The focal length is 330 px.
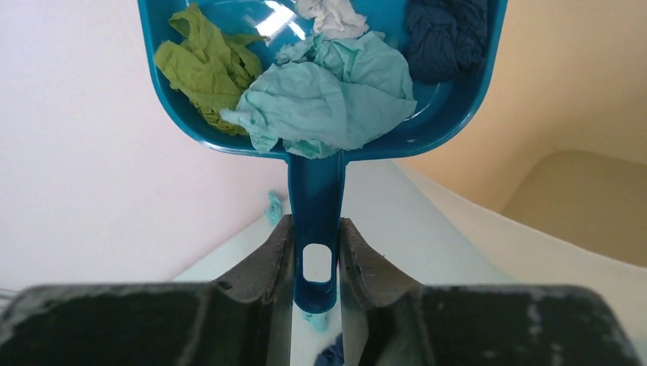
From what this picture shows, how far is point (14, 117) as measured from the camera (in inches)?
16.59

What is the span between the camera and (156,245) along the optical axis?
2.181 feet

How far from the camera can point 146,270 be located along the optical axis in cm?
71.5

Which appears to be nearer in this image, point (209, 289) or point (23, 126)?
point (209, 289)

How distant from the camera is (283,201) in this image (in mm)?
642

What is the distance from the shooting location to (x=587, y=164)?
36.1cm

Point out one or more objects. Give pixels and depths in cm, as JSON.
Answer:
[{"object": "blue dustpan", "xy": [450, 99], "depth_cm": 12.3}]

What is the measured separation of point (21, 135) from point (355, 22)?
0.534m

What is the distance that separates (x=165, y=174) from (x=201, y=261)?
0.803 ft

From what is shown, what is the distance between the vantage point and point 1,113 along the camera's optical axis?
41.3 cm

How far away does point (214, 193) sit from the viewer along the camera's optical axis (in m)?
0.600

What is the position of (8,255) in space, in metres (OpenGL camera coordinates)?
(-0.578, -0.129, -0.593)

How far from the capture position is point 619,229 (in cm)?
32.3

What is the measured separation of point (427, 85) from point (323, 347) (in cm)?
41.7

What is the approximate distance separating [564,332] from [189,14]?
0.416ft

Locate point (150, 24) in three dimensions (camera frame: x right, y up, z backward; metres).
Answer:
(-0.057, 0.052, -0.107)

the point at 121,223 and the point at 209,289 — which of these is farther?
the point at 121,223

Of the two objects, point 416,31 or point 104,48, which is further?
point 104,48
